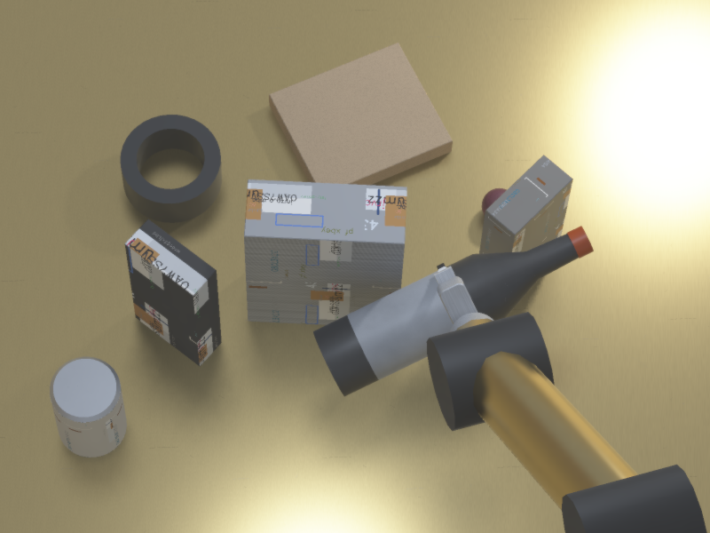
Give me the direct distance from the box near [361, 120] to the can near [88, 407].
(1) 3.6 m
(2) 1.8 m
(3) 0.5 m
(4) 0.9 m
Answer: 3
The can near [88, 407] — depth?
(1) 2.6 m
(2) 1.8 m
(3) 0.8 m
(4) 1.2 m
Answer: 1
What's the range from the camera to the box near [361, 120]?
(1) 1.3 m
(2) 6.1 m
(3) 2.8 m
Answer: 3
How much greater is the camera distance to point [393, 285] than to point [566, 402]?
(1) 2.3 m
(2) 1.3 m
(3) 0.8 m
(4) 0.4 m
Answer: 4
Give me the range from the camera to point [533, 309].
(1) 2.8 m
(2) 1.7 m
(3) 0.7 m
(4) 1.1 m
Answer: 1
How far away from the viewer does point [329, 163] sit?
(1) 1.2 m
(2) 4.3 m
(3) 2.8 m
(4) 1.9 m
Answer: 3
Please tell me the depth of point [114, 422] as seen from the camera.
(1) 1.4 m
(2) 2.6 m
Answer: 2
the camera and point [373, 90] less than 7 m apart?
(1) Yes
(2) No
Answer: 1
